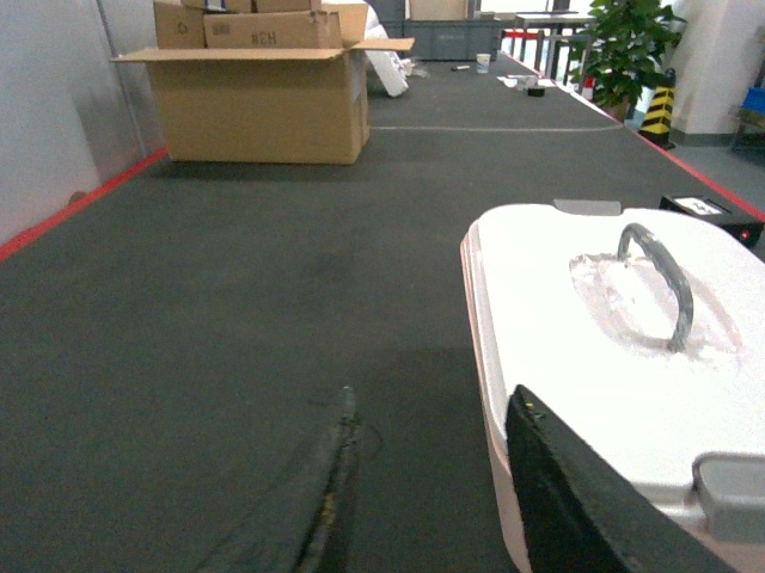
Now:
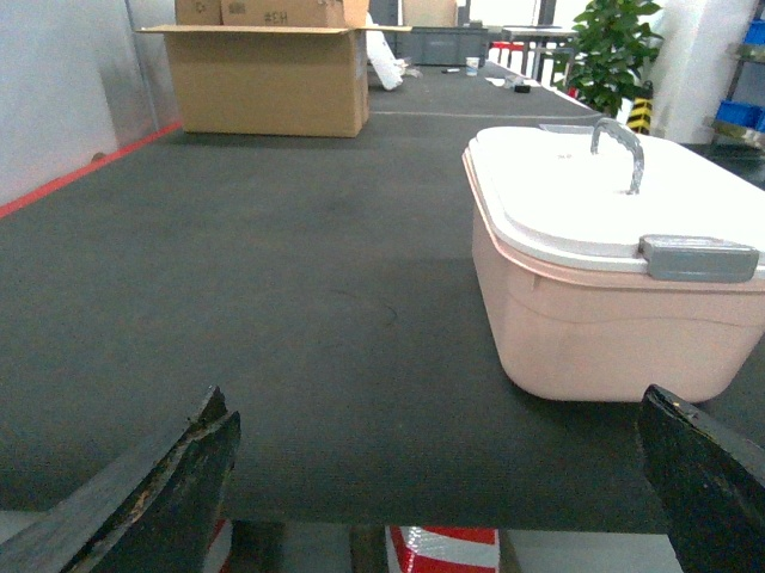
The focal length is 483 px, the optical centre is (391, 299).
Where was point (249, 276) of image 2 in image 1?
[216, 378]
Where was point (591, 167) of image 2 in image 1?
[617, 290]
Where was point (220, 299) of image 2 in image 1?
[180, 415]
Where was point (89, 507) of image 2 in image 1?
on the gripper
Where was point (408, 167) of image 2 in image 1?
[408, 206]
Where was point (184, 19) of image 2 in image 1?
[166, 42]
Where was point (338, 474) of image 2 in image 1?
out of view
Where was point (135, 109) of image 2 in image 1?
[118, 139]
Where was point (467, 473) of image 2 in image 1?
out of view
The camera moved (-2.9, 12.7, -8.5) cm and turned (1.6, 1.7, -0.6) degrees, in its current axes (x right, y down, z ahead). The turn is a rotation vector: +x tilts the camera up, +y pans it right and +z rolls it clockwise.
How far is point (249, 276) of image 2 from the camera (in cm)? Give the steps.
In image 1: (216, 378)
Lens distortion: small
With the camera's turn undone = (216, 378) rotated by (-1.6, -1.7, 0.6) degrees = (198, 391)
Disparity in y = 391 − 276 = 115 px
Pixels from centre = 391 − 299 = 92 px
Depth = (focal length × move down − pixels from centre × move ahead) / disparity = (483 × 12.7 − 92 × (-8.5)) / 115 = (6134.1 − (-782)) / 115 = 6916.1 / 115 = 60.1 cm
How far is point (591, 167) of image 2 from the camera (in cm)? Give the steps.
In image 1: (617, 290)
Lens distortion: small
With the camera's turn undone = (617, 290) rotated by (-1.6, -1.7, 0.6) degrees = (600, 306)
Disparity in y = 306 − 167 = 139 px
Pixels from centre = 306 − 299 = 7 px
Depth = (focal length × move down − pixels from centre × move ahead) / disparity = (483 × 12.7 − 7 × (-8.5)) / 139 = (6134.1 − (-59.5)) / 139 = 6193.6 / 139 = 44.6 cm
